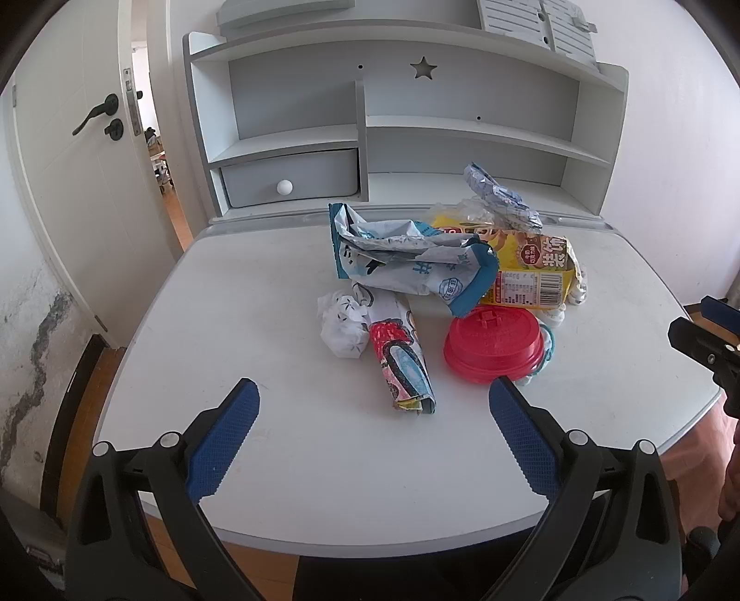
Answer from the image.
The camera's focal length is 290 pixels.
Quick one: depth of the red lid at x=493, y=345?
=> Estimated at 0.192 metres.
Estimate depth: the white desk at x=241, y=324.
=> The depth is 0.257 metres.
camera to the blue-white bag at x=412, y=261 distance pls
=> 0.219 metres from the camera.
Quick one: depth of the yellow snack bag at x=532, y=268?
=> I'd estimate 0.202 metres.
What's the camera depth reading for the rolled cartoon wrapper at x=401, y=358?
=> The camera is 0.193 metres from the rolled cartoon wrapper at x=401, y=358.
